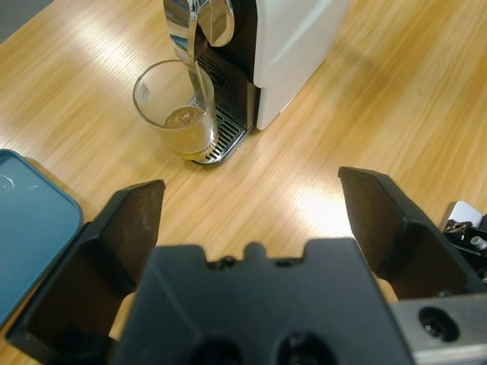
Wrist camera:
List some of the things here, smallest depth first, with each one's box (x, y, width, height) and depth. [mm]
white coffee machine: [164, 0, 185, 163]; 176 mm
clear glass cup: [133, 60, 85, 100]; 260 mm
blue tray: [0, 149, 82, 179]; 275 mm

